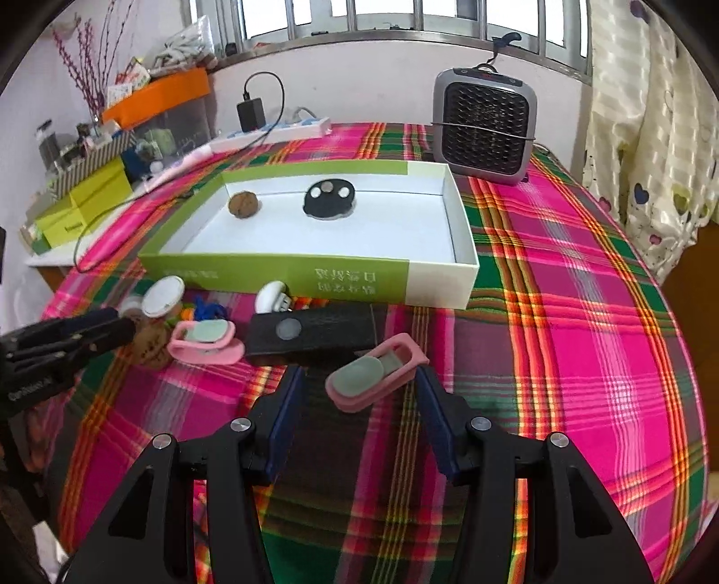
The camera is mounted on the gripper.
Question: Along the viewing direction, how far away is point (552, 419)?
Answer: 4.3 in

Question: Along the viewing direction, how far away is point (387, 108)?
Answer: 19.6 in

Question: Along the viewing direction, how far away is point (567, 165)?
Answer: 18.8 in

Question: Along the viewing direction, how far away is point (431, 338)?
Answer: 5.8 in

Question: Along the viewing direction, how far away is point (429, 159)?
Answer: 12.5 in

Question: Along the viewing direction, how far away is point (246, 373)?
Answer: 5.5 in

